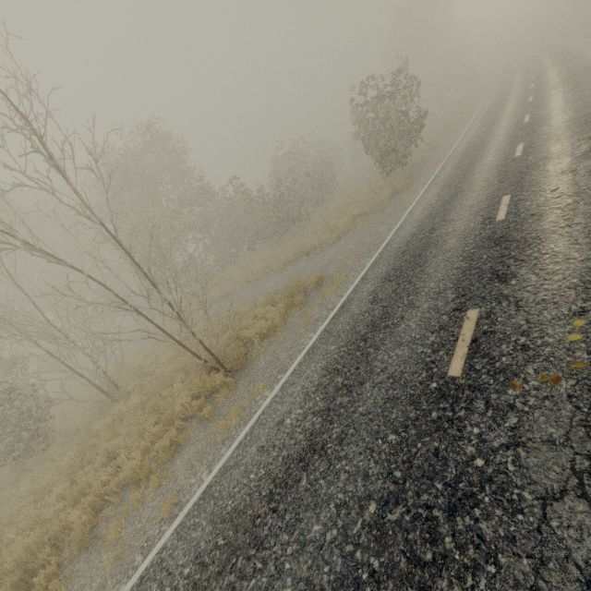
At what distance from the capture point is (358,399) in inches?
189

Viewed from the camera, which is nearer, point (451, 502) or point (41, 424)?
point (451, 502)

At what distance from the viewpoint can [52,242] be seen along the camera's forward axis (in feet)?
80.8

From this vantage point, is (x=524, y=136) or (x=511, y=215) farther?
(x=524, y=136)

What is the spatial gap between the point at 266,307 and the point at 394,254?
16.8 feet

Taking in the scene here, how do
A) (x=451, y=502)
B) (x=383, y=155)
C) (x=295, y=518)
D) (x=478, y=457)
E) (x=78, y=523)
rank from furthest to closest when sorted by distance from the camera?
(x=383, y=155) → (x=78, y=523) → (x=295, y=518) → (x=478, y=457) → (x=451, y=502)

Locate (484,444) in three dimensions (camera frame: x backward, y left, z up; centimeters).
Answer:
(-323, -206, -163)

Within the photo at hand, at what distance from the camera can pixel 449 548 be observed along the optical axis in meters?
2.68

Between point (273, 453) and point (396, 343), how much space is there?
2.86 metres

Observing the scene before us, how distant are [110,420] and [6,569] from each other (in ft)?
13.4

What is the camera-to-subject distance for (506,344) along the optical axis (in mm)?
4133

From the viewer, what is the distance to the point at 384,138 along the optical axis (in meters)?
17.7

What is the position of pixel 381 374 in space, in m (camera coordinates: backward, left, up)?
(-4.98, -1.46, -1.33)

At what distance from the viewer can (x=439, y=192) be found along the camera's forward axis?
38.4ft

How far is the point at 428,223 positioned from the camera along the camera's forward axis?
955cm

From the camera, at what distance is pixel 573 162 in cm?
759

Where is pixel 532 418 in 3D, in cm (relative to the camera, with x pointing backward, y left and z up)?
(-319, -256, -133)

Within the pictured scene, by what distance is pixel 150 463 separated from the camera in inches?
280

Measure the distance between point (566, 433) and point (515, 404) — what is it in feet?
1.68

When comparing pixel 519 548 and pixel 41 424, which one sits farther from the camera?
pixel 41 424

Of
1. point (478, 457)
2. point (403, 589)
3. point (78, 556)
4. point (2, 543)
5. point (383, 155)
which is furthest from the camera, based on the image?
point (383, 155)

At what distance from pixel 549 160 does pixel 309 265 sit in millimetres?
9315
